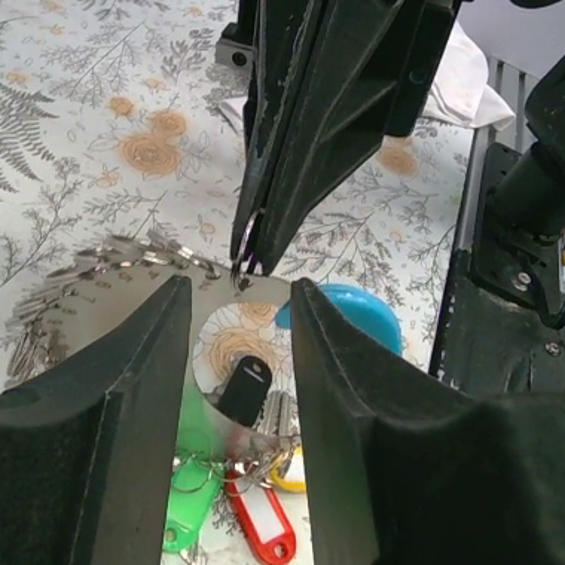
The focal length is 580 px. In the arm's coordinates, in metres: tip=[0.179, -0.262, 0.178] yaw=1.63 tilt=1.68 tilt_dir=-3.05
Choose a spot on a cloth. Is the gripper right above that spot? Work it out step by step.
Cloth: pixel (2, 36)
Where the gripper would land: (137, 511)
Offset right in the image ≈ -0.158 m
Offset up in the image ≈ 0.341 m
Image right, in the arm's axes = (cos(yaw), sin(yaw)) = (cos(1.63), sin(1.63)) = (-0.059, 0.998)
Image up, in the arm's axes = (-sin(yaw), cos(yaw)) = (-0.998, -0.059)
Move = offset right × image right + offset up × image up = -0.158 × (-0.059, 0.998) + 0.341 × (-0.998, -0.059) = (-0.331, -0.178) m
New position = tip + move = (0.179, -0.262) + (-0.331, -0.178) = (-0.152, -0.440) m
Length of the move = √((-0.331)² + (-0.178)²) = 0.376 m
Lined up (within 0.02 m)? 0.376 ≥ 0.02, so no
